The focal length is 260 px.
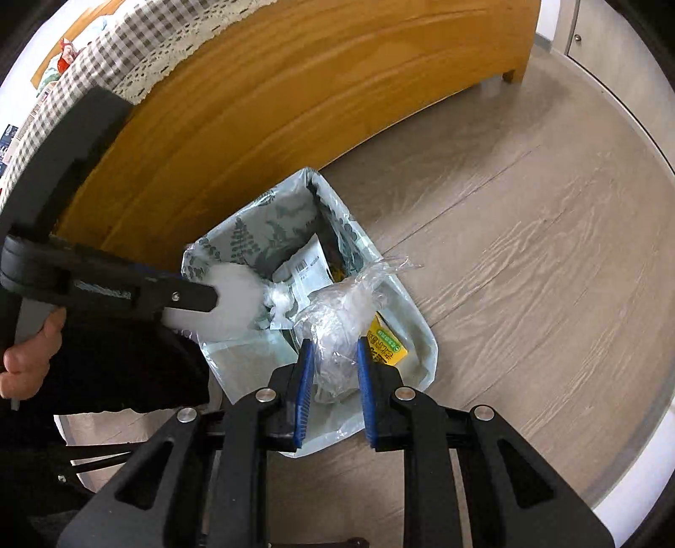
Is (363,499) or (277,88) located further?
(363,499)

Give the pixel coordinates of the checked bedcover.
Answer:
(139, 51)

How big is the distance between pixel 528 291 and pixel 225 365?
434mm

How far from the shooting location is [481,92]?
0.419 m

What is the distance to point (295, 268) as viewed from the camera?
0.354 metres

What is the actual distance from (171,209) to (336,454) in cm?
45.6

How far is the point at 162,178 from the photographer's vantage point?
246 millimetres

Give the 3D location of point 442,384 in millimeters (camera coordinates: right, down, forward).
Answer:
(158, 153, 332)

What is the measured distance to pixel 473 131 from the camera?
1.322ft

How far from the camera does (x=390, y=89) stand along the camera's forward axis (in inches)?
12.49

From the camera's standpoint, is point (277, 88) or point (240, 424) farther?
point (277, 88)

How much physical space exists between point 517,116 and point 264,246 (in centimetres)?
60.0

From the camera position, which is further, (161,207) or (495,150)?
(495,150)

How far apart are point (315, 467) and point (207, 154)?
1.669ft

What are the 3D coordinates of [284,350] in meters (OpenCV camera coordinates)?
(-0.067, 0.094, 0.329)

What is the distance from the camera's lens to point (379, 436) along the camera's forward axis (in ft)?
0.219

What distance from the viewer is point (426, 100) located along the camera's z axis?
0.376 m

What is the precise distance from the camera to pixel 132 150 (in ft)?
0.613
